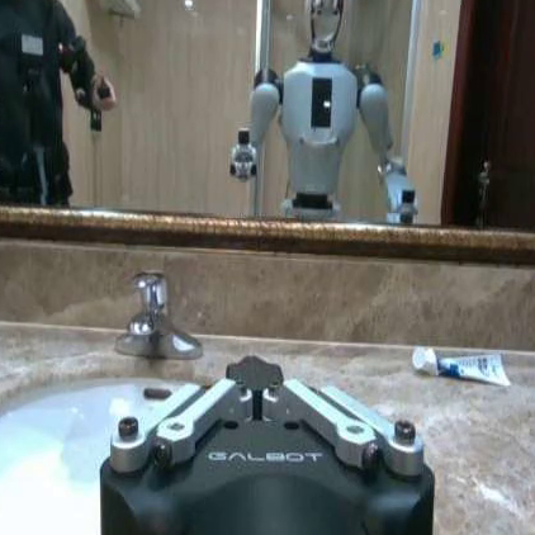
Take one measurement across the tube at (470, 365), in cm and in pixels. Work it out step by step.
Real span ≈ 16.2 cm
Opposite edges: (412, 356), (503, 370)
Span in the image = √((503 - 412)² + (370 - 356)²) = 92 px
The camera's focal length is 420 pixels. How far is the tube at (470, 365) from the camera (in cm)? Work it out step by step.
Distance = focal length × real span / span in the image = 420 × 16.2 / 92 = 74.0 cm
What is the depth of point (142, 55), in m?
2.906
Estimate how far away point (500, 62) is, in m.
1.755
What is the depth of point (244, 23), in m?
2.894
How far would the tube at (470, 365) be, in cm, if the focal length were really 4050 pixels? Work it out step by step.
Distance = focal length × real span / span in the image = 4050 × 16.2 / 92 = 713.2 cm
